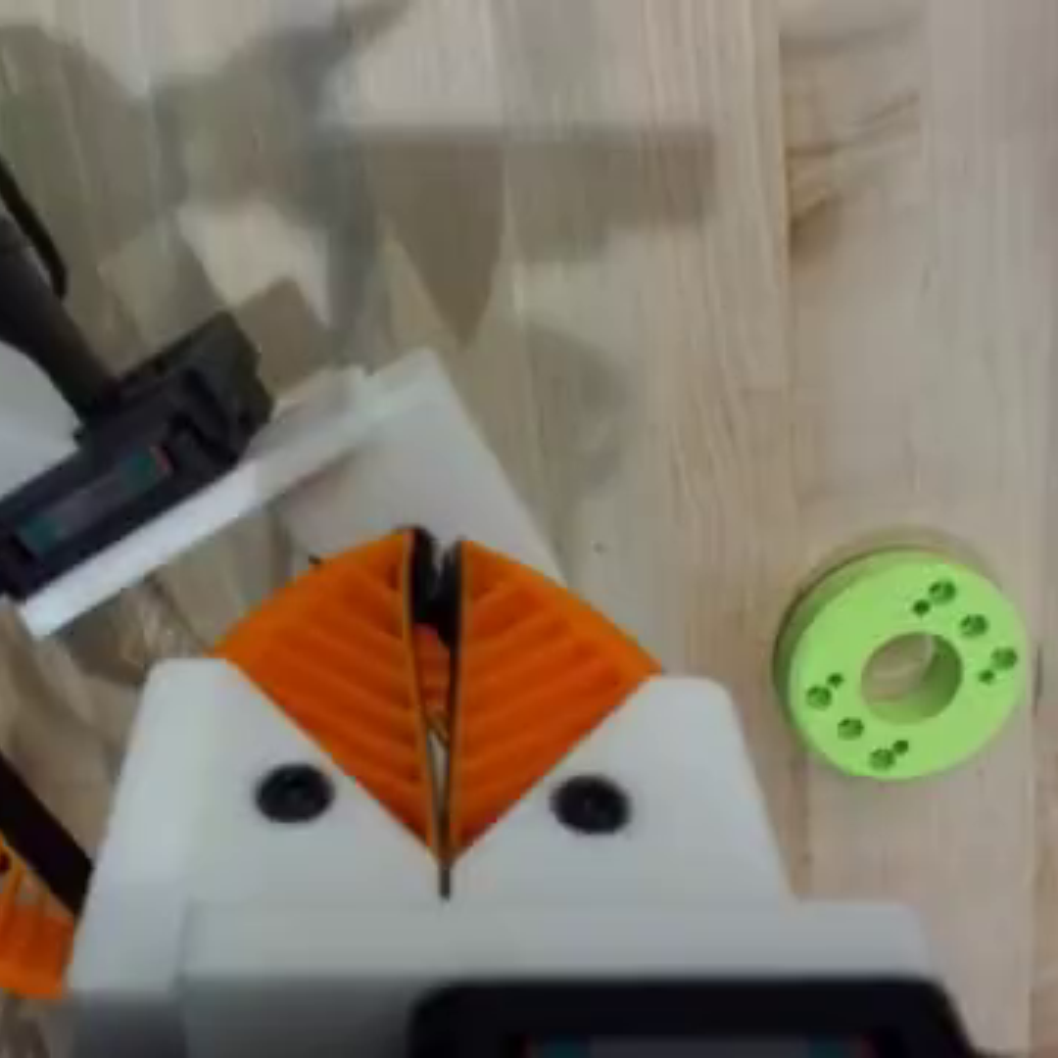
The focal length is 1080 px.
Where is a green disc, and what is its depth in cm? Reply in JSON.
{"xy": [903, 648], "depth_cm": 40.9}
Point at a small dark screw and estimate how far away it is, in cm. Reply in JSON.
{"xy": [295, 789], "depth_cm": 12.2}
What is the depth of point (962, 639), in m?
0.389
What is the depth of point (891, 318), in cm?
37.4
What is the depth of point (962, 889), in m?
0.445
